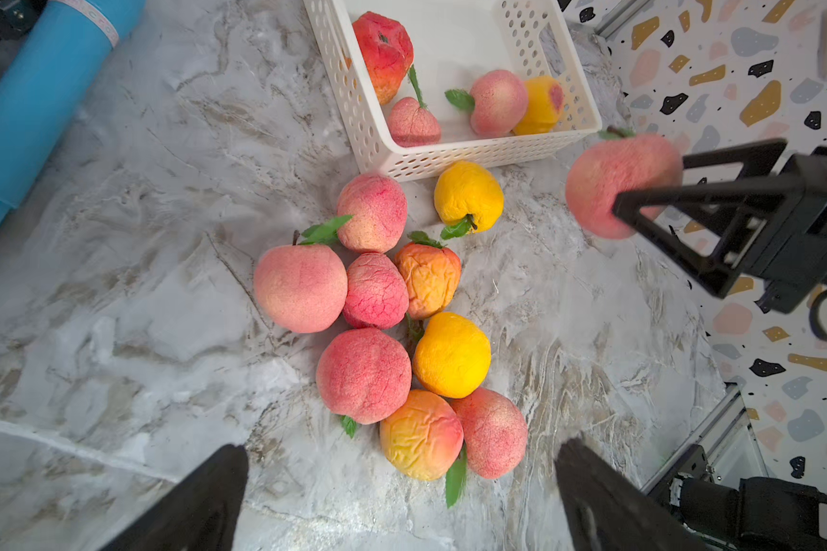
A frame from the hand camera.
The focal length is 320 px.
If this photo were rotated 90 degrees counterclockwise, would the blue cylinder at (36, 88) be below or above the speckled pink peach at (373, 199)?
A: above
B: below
B
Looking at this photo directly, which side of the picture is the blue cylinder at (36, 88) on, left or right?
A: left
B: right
A
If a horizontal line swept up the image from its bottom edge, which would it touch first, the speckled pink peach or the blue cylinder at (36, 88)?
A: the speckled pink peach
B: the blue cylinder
A
